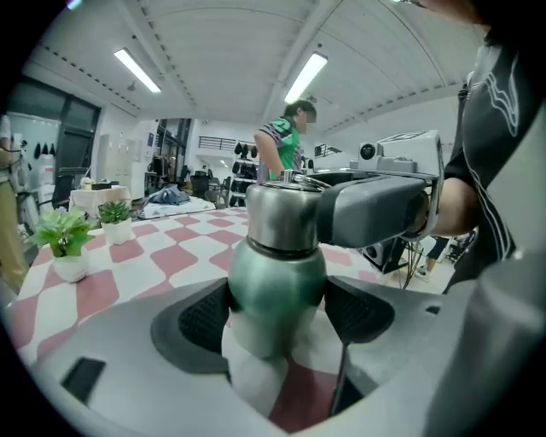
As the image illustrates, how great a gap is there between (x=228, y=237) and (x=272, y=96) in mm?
2887

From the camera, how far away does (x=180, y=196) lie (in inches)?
45.93

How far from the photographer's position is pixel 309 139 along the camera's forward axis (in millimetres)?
3613

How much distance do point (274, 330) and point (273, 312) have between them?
0.055 feet

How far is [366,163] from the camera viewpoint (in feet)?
0.384

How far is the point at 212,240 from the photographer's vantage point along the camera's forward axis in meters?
0.284

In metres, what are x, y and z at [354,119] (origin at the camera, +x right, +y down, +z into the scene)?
(1.874, -2.269, 2.331)

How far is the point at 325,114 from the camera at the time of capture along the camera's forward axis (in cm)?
252.5

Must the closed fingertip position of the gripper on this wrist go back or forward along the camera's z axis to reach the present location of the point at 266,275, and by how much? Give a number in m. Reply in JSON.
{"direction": "back", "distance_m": 0.049}

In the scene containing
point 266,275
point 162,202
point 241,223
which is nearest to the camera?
point 266,275

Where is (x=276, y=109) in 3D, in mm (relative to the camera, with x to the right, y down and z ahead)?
(45, -2635, 2657)

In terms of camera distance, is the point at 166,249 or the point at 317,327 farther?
the point at 166,249

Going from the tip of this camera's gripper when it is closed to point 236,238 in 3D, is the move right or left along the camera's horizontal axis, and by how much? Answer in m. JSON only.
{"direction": "left", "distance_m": 0.105}

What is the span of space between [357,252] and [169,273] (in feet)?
1.404

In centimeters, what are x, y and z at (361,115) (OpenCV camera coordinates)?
(190.9, -222.3, 209.5)

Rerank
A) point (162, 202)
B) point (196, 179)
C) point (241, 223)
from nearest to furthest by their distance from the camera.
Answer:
point (241, 223)
point (162, 202)
point (196, 179)

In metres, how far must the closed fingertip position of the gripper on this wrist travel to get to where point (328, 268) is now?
0.170

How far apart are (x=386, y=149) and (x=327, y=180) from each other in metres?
0.077

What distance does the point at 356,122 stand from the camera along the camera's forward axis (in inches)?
90.90

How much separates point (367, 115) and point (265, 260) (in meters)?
3.487

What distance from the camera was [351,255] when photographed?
0.985 ft

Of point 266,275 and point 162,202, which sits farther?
point 162,202

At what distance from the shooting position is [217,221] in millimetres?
419

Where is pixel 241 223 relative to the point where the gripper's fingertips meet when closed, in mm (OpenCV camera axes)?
(-127, -28, 330)

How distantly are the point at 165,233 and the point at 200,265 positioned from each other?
0.170 metres

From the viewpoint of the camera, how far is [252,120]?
3.089 m

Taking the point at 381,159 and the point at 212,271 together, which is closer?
the point at 381,159
